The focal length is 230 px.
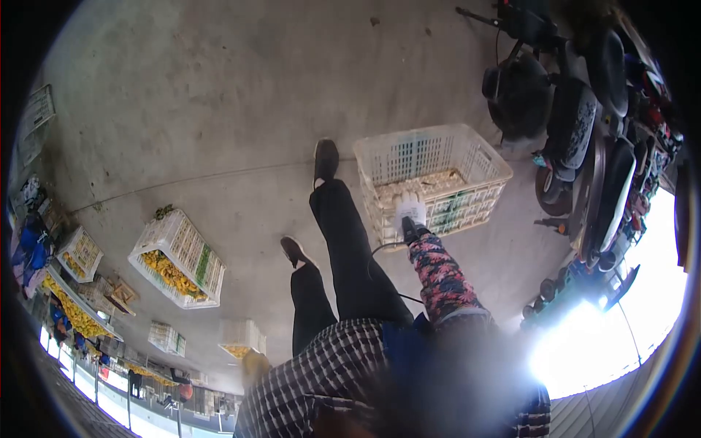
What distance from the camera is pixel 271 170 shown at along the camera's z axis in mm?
903

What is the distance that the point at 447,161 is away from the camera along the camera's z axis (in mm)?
1000

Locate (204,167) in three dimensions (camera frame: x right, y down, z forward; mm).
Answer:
(-627, -210, 812)

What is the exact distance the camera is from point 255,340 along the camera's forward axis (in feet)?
5.474

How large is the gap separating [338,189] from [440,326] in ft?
2.064

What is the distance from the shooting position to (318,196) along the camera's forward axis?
2.730ft

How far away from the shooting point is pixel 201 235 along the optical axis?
41.37 inches

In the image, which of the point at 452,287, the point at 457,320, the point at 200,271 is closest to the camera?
the point at 457,320

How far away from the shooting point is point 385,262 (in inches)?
59.24

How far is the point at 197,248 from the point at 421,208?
1.091 m

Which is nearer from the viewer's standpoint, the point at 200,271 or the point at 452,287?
the point at 452,287

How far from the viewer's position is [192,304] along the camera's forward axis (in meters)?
1.062

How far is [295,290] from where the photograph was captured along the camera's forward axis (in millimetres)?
884

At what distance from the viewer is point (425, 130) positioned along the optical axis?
2.797 feet

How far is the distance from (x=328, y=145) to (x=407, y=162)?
35.7cm

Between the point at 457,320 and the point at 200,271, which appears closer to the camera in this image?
the point at 457,320

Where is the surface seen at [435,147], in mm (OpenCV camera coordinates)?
(388, -304, 930)

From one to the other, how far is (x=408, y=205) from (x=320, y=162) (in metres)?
0.449

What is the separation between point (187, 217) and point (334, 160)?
812mm

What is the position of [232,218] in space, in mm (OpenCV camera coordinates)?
(-587, 13, 1017)

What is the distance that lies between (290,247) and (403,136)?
0.777m

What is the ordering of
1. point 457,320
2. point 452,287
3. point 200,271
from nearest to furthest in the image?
1. point 457,320
2. point 452,287
3. point 200,271
